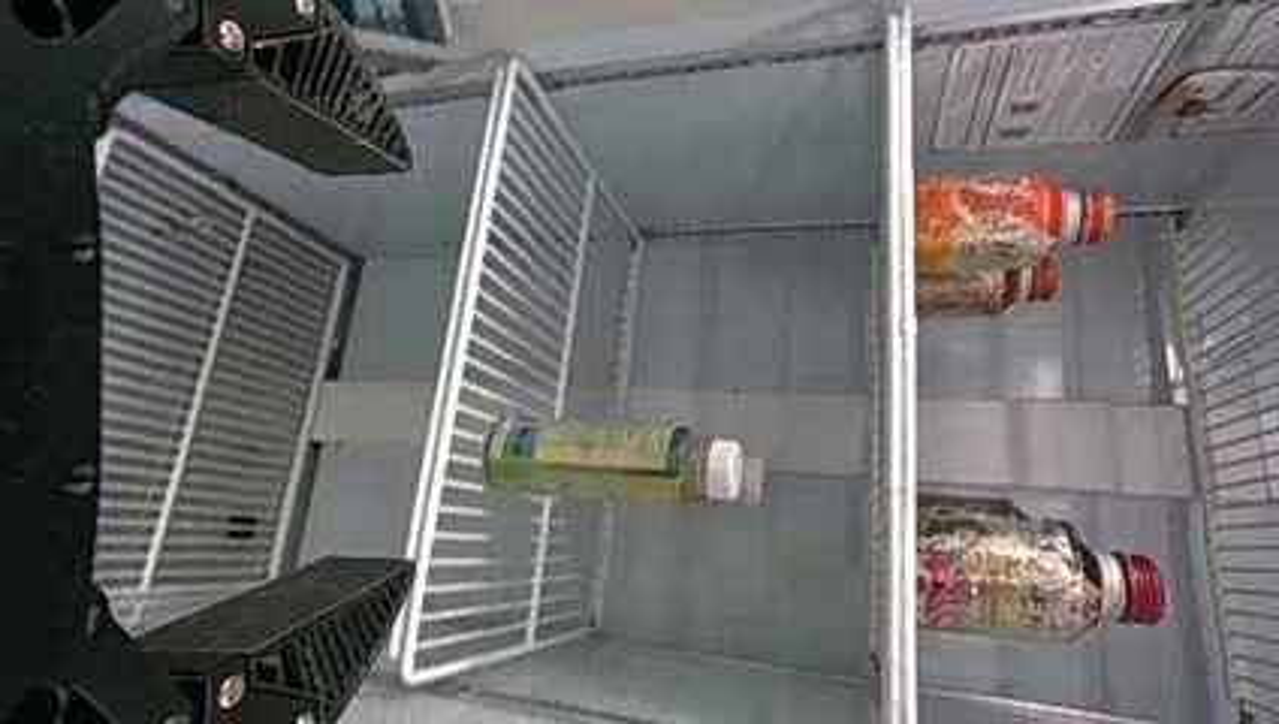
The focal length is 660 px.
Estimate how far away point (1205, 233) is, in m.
0.604
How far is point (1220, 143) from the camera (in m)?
0.531
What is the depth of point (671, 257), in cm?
79.8
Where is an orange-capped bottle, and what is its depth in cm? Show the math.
Location: (996, 221)
Opposite edges: (1016, 179), (1016, 266)
Size in pixels = 266 - 179 = 87 px
Real size: about 5.7 cm
Distance = focal length * real size / size in pixels = 660 * 5.7 / 87 = 43.2 cm
